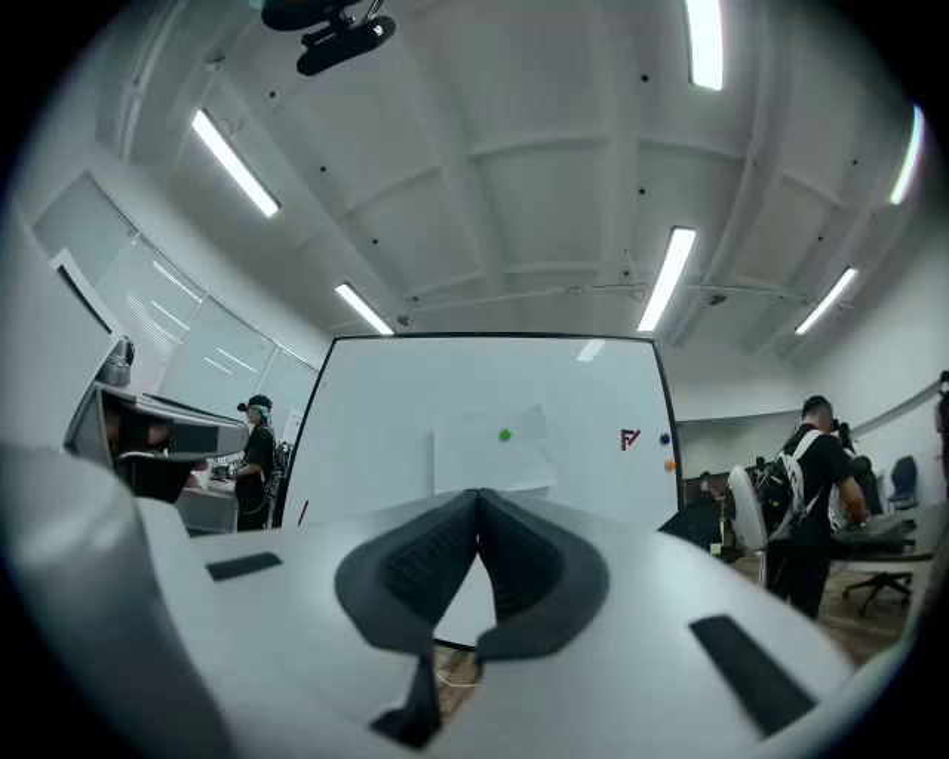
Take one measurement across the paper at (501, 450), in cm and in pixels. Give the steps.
Actual span: about 30.5 cm
Edge pixels: (434, 458), (548, 445)
Apparent span = sqrt((548 - 434)^2 + (458 - 445)^2) = 115 px
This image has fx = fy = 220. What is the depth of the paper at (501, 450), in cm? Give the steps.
Depth = focal length * actual span / apparent span = 220 * 30.5 / 115 = 58.3 cm
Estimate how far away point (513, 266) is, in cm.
291.2
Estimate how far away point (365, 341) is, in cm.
83.4
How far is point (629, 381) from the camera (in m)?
0.603
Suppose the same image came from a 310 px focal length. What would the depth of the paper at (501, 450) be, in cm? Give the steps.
Depth = focal length * actual span / apparent span = 310 * 30.5 / 115 = 82.2 cm
